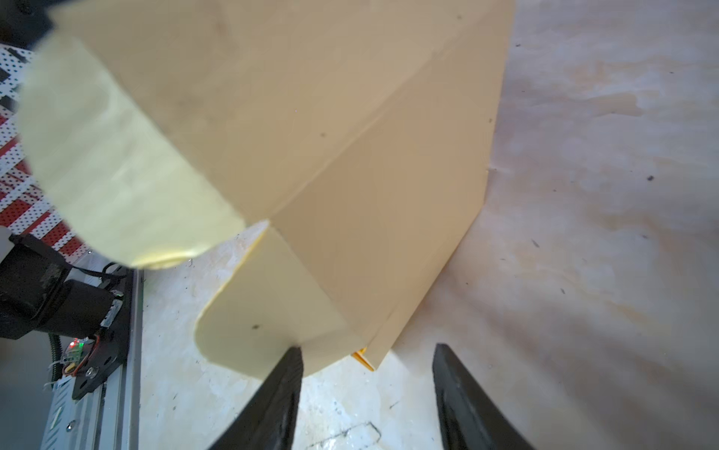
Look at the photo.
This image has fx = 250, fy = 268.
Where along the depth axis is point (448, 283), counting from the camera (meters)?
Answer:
0.194 meters.
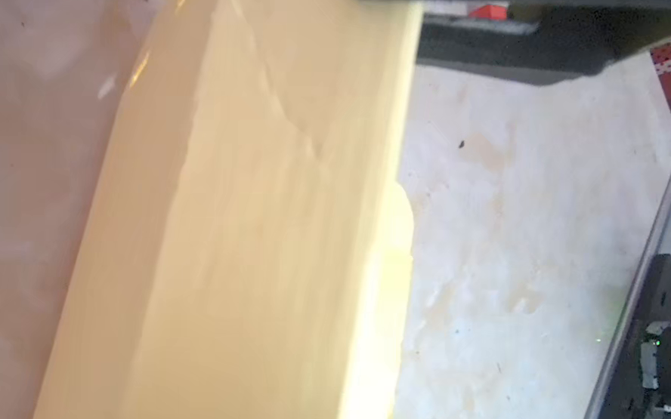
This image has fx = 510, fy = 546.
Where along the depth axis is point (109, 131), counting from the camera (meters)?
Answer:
0.192 meters.
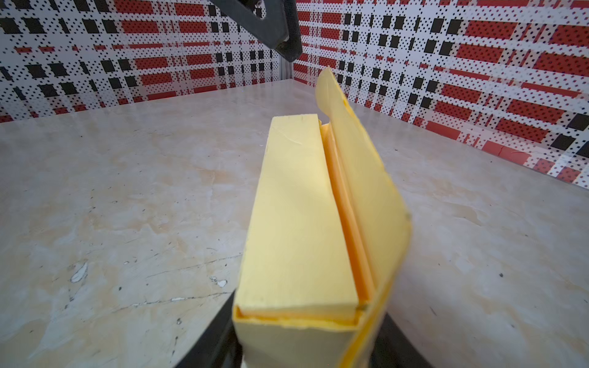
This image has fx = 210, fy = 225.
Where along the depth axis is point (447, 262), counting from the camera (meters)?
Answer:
0.196 meters.
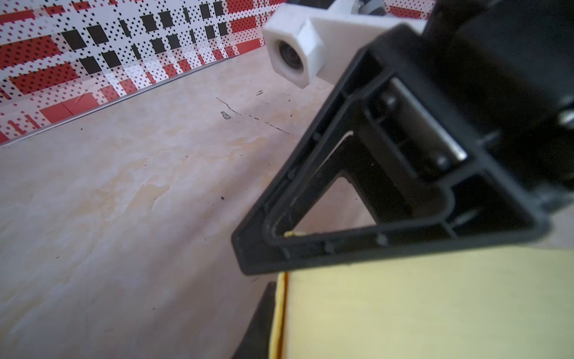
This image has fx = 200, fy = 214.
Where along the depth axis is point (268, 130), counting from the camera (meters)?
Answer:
0.277 meters.
